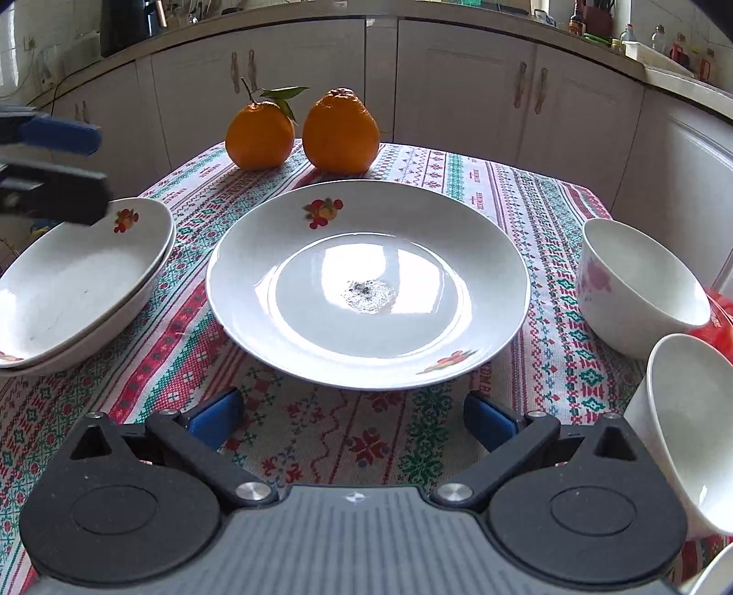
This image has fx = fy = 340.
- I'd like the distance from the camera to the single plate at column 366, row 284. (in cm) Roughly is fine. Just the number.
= 21
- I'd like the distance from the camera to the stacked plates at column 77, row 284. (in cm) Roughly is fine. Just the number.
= 21
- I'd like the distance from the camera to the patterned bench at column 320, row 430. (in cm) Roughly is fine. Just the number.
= 15
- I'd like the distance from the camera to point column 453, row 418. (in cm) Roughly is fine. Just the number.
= 15
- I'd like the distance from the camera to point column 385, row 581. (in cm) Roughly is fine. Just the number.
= 4
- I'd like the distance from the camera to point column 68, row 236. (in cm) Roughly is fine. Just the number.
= 22
